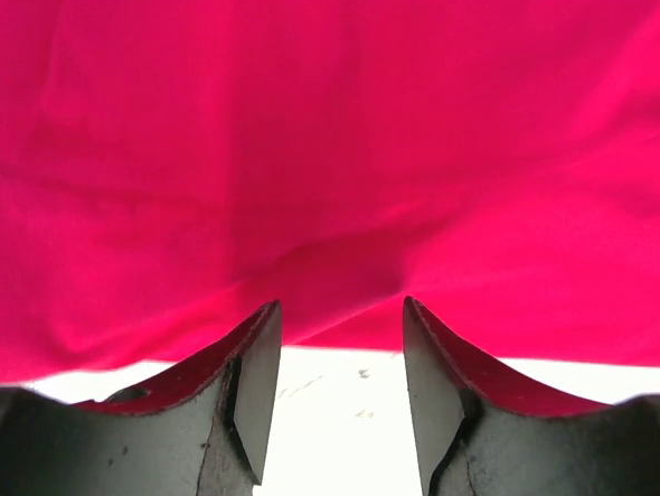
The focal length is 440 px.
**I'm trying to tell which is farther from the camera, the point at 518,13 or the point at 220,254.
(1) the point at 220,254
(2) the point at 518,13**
(1) the point at 220,254

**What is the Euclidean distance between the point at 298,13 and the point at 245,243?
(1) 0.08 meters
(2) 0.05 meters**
(1) 0.08 meters

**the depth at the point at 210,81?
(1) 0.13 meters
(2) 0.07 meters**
(1) 0.13 meters

